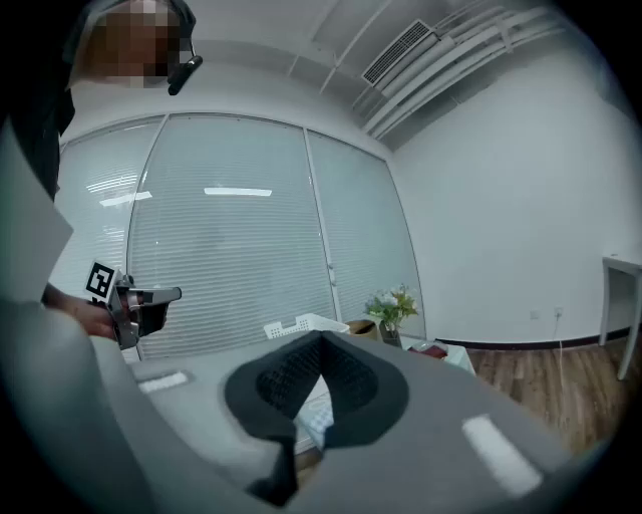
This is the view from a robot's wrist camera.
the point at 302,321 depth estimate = 76.2cm
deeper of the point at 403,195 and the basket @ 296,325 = the point at 403,195
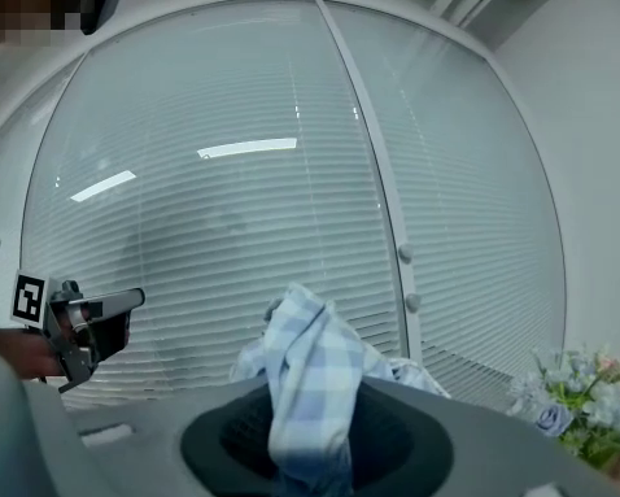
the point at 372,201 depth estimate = 42.7cm
